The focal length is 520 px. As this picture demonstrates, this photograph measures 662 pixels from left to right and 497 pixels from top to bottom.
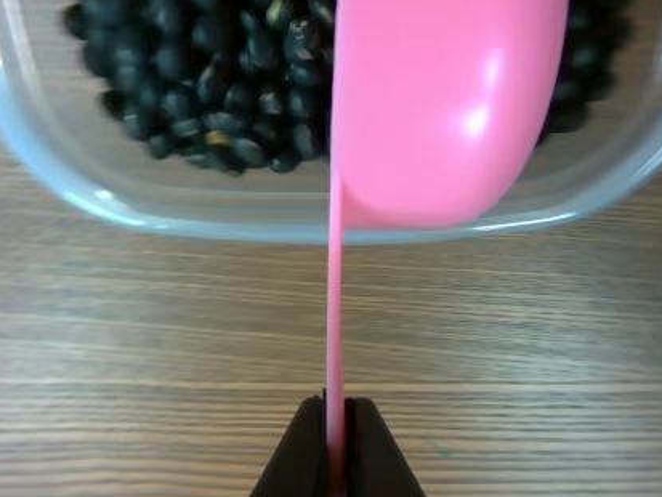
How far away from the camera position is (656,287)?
20.8 cm

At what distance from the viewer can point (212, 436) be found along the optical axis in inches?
9.59

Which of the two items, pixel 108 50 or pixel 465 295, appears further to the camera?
pixel 465 295

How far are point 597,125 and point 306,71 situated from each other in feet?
0.234

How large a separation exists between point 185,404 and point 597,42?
0.211 m

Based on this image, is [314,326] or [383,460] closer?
[383,460]

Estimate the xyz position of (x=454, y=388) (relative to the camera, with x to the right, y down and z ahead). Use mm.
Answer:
(55, 62, 230)

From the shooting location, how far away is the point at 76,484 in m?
0.258

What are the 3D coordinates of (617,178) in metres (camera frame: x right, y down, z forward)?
(0.065, -0.016, 0.115)

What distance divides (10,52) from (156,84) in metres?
0.031

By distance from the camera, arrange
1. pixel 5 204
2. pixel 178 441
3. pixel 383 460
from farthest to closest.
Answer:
pixel 178 441 → pixel 5 204 → pixel 383 460

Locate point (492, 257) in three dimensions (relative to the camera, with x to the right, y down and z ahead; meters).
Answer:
(0.064, 0.003, 0.205)

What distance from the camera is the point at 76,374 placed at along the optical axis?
23.1 cm

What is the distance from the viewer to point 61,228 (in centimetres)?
20.3

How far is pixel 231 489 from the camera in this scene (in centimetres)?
25.7

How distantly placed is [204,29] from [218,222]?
0.151 ft

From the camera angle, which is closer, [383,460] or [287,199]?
[383,460]

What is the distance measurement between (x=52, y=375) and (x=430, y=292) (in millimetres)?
169

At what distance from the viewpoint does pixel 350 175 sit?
0.082 metres

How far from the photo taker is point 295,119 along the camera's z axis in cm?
13.1

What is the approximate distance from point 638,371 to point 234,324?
17.6 centimetres

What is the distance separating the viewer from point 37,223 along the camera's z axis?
0.203 metres

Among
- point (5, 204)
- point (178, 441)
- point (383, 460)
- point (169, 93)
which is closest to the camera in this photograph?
point (383, 460)
